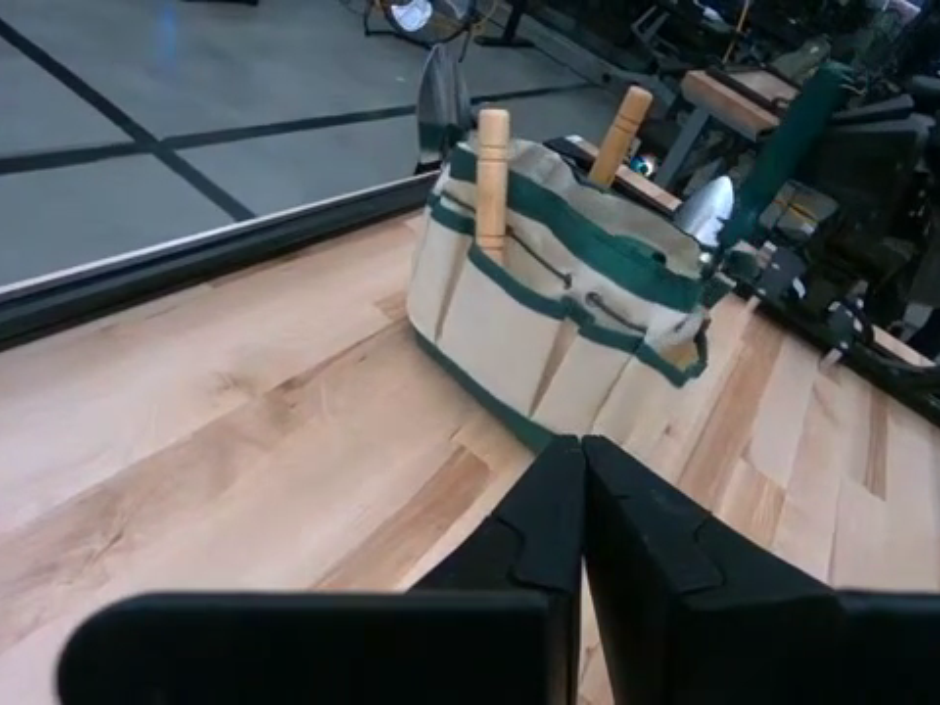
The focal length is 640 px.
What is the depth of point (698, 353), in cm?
40.0
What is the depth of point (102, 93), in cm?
228.4
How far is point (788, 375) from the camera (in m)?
0.671
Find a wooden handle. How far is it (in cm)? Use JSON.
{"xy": [492, 120], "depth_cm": 36.4}
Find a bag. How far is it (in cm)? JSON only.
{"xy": [563, 329], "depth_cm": 39.0}
